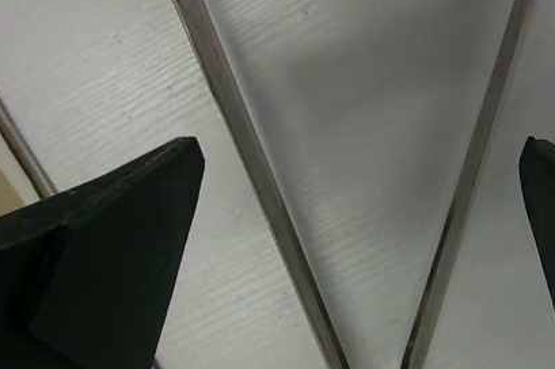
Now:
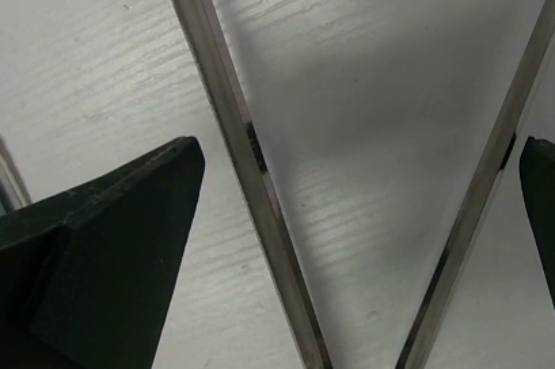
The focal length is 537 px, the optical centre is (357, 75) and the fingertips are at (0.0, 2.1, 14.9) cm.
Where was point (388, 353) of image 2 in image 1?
[395, 348]
